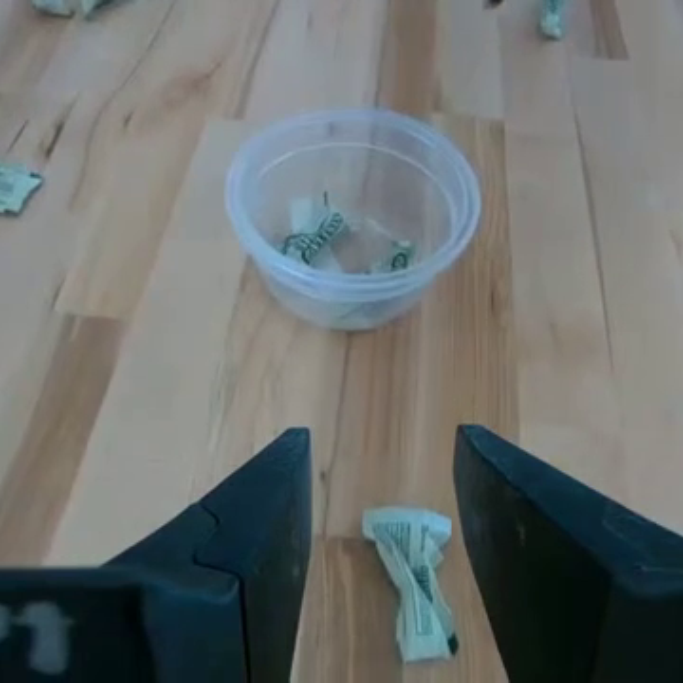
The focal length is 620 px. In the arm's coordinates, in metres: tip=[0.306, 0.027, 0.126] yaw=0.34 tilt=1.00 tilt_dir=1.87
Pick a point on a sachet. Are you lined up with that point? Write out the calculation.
Sachet: pixel (412, 579)
Spot straight below the gripper: (344, 628)
Gap right in the picture ≈ 0.025 m
Gap up in the picture ≈ 0.016 m
Picture right, in the arm's axes = (cos(yaw), sin(yaw)) = (cos(0.34), sin(0.34)) = (0.943, 0.333)
Picture up, in the arm's axes = (-sin(yaw), cos(yaw)) = (-0.333, 0.943)
Move = gap right * picture right + gap up * picture up = 0.025 * (0.943, 0.333) + 0.016 * (-0.333, 0.943) = (0.018, 0.023) m
Target = tip + move = (0.306, 0.027) + (0.018, 0.023) = (0.324, 0.050) m
Length of the move = sqrt(0.018^2 + 0.023^2) = 0.029 m
Lined up (within 0.02 m)? 0.029 >= 0.02, so no
